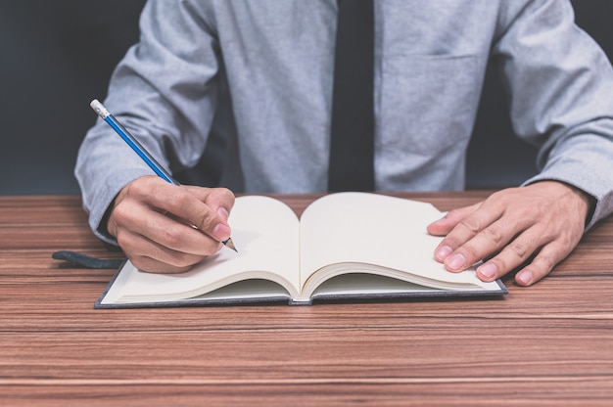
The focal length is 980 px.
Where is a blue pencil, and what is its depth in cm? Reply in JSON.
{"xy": [140, 150], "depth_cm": 75.5}
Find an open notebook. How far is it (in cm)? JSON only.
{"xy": [309, 257], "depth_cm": 72.2}
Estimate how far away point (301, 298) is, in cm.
70.3
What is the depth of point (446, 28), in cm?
102.1
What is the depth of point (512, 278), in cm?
74.3
